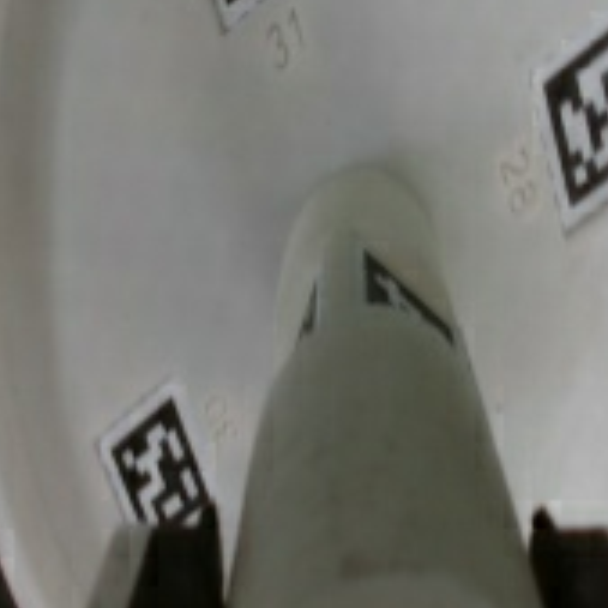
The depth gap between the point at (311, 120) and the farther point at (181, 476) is 0.9 inches.
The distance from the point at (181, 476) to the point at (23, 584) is 1.7 inches.
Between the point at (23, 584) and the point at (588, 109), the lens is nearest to the point at (588, 109).
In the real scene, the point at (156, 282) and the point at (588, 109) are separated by 4.4 inches, point to point.
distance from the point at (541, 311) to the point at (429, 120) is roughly 1.6 inches
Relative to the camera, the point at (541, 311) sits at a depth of 5.7 inches.
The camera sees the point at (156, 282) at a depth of 5.9 inches.
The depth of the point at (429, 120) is 5.4 inches.
